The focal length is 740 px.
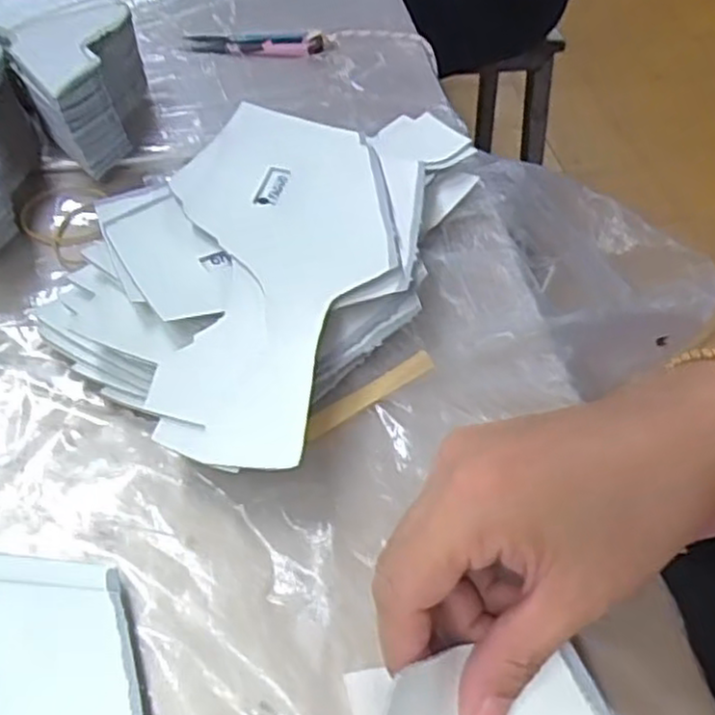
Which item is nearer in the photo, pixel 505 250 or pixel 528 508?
pixel 528 508

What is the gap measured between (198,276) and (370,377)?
3.56 inches

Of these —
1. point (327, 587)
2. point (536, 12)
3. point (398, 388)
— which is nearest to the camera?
point (327, 587)

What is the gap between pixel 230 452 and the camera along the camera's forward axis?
0.930 feet

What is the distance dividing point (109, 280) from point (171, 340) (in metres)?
0.048

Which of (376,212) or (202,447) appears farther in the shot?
(376,212)

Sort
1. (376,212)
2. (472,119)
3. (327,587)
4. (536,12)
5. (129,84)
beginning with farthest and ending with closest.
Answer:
1. (472,119)
2. (536,12)
3. (129,84)
4. (376,212)
5. (327,587)

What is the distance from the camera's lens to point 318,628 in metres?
0.264

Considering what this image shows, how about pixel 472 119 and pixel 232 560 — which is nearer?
pixel 232 560

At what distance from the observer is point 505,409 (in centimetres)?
33.4

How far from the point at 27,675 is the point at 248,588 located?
0.076 metres

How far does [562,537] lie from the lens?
0.721 ft

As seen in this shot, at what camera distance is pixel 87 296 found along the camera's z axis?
33.6cm

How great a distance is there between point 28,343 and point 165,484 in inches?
4.02

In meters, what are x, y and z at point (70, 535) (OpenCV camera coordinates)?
(-0.107, 0.067, 0.278)

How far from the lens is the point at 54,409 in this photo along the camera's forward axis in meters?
0.319

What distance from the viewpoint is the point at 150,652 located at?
0.257m

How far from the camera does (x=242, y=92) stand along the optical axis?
1.601ft

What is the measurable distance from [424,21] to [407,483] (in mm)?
771

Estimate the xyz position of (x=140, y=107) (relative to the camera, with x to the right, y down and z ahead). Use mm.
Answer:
(-139, -160, 477)

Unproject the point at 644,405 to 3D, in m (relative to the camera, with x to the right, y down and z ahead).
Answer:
(0.094, 0.016, 0.245)

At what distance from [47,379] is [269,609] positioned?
14.7cm

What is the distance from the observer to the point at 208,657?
25.5cm
